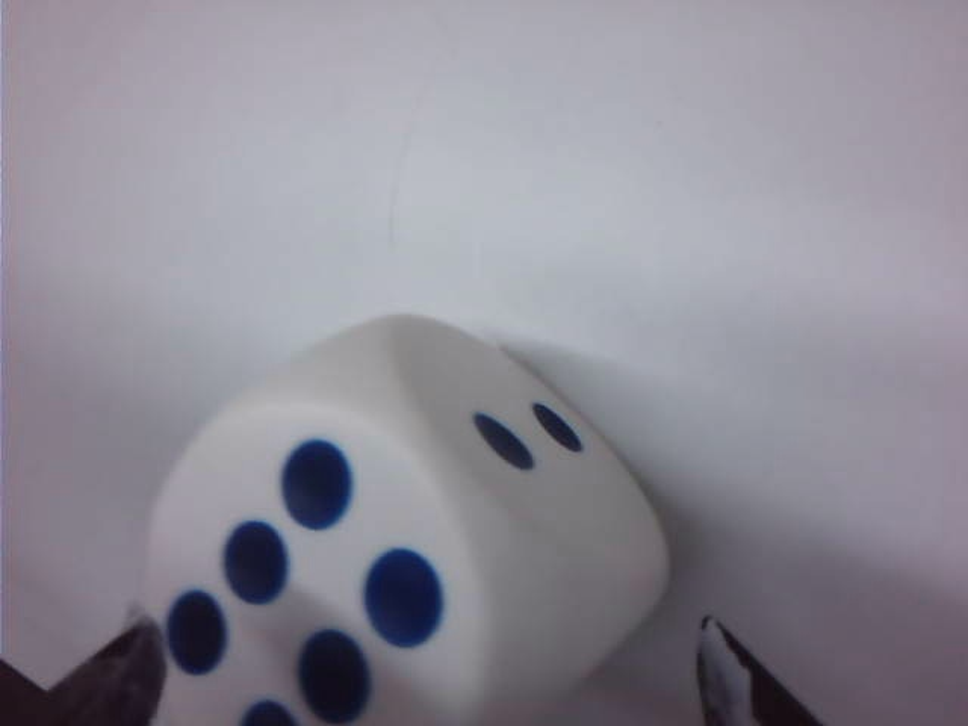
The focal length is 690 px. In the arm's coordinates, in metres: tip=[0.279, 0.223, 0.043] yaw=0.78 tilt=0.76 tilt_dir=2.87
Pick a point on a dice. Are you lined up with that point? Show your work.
Dice: at (481, 590)
Spot straight below the gripper: (452, 616)
Error right in the image ~ 0.004 m
Error up in the image ~ 0.004 m
Image right, in the arm's axes = (cos(yaw), sin(yaw)) = (cos(0.78), sin(0.78)) = (0.711, 0.703)
Image up, in the arm's axes = (-sin(yaw), cos(yaw)) = (-0.703, 0.711)
Move = error right * image right + error up * image up = 0.004 * (0.711, 0.703) + 0.004 * (-0.703, 0.711) = (0.000, 0.006) m
New position = tip + move = (0.279, 0.223) + (0.000, 0.006) = (0.279, 0.229) m
Distance to move = sqrt(0.000**2 + 0.006**2) = 0.006 m
Lined up (within 0.02 m)? 0.006 < 0.02, so yes
